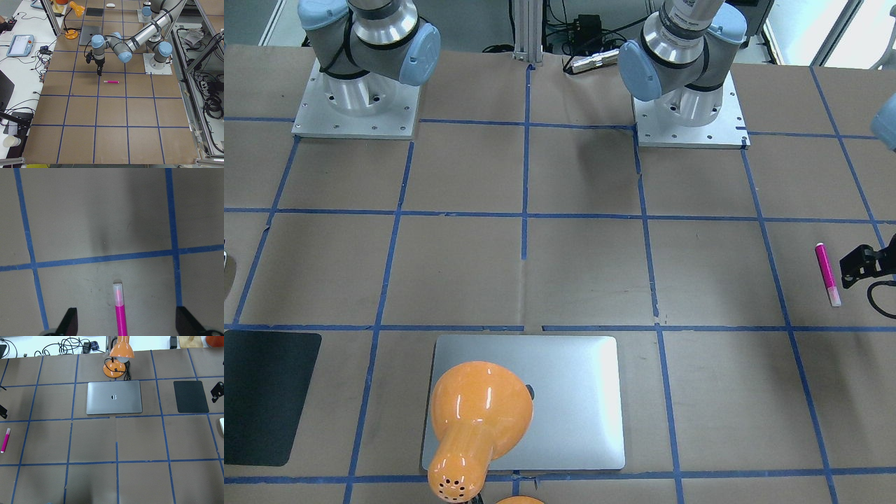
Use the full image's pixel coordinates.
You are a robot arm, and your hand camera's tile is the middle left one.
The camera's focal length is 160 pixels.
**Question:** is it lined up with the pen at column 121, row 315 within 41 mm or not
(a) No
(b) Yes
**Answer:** (a)

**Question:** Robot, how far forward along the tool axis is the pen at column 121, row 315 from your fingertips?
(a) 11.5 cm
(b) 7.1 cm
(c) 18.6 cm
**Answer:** (a)

